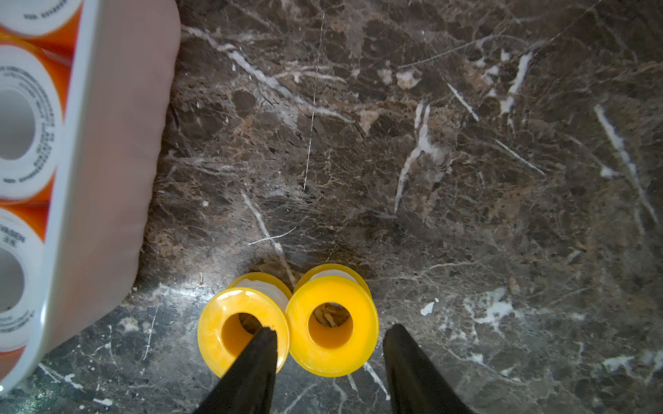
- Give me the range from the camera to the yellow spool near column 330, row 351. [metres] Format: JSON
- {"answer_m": 0.141}
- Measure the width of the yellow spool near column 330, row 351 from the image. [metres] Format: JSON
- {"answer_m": 0.054}
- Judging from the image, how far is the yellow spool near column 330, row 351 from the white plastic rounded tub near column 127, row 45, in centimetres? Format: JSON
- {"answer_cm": 18.4}
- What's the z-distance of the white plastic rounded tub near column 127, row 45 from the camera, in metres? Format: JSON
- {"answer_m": 0.110}
